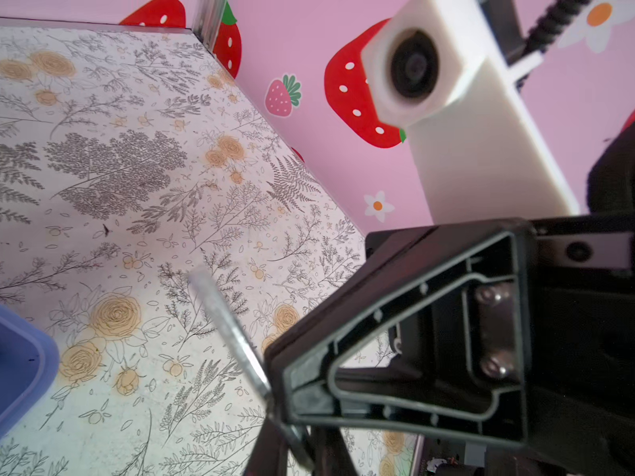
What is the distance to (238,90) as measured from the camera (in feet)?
1.65

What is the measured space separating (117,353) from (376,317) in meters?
0.25

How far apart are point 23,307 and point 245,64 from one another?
1.750 feet

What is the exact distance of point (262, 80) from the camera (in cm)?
55.3

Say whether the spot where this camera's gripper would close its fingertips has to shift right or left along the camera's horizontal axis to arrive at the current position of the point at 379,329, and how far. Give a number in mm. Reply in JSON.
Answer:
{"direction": "right", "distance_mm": 24}

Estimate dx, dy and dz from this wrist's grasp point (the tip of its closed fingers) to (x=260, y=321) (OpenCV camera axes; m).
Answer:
(-0.064, 0.040, 0.223)

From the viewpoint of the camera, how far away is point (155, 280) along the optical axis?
26.6cm

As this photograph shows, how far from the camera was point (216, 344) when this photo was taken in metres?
0.27

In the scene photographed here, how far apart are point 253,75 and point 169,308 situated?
483 millimetres

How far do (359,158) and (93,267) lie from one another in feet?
1.44

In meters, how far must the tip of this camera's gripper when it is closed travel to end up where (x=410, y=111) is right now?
0.11

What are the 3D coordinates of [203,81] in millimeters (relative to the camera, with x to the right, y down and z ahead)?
(-198, -249, 455)

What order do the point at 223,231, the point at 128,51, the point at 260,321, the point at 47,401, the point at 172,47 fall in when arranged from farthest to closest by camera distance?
the point at 172,47 > the point at 128,51 > the point at 223,231 > the point at 260,321 > the point at 47,401

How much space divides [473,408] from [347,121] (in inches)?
19.28

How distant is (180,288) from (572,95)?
0.51 meters

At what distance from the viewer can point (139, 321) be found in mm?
241

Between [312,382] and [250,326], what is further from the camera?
[250,326]

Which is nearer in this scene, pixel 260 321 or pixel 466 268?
pixel 466 268

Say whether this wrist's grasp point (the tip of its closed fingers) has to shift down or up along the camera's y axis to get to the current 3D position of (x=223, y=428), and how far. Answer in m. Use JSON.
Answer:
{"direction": "down", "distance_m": 0.115}

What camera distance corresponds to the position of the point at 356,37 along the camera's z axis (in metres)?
0.44

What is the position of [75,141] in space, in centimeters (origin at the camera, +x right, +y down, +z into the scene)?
(-26.9, -10.0, 28.3)

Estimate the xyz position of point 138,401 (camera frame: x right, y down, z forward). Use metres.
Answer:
(-0.155, 0.131, 0.214)

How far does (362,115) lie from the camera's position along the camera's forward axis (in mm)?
486

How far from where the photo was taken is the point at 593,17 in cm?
32.5

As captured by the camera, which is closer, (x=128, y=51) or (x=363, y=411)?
(x=363, y=411)

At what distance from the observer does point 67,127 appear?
285 mm

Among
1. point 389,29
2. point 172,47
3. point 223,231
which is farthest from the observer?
point 172,47
